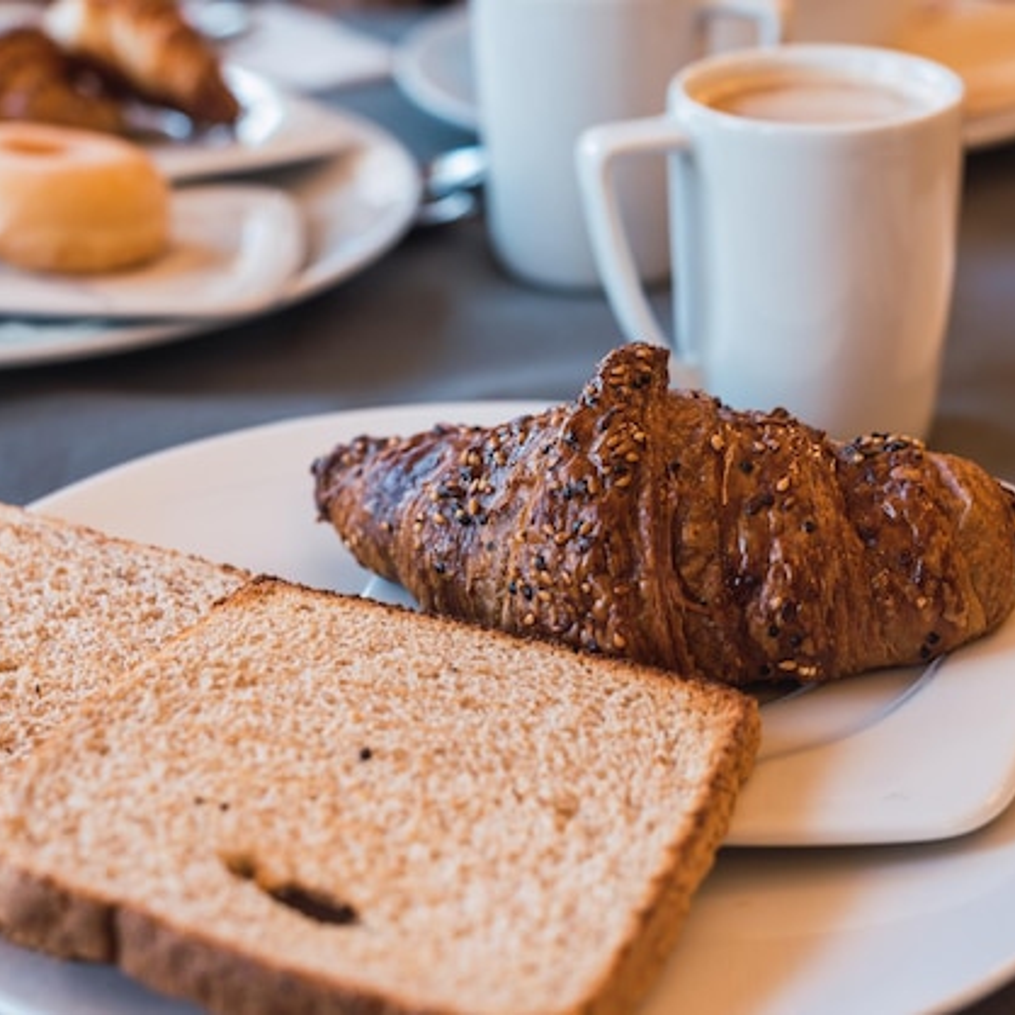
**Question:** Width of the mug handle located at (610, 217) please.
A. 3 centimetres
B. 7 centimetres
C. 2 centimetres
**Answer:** A

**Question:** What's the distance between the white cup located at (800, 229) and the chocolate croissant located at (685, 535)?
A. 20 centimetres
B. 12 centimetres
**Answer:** B

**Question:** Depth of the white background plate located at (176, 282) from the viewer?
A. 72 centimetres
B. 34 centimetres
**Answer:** A

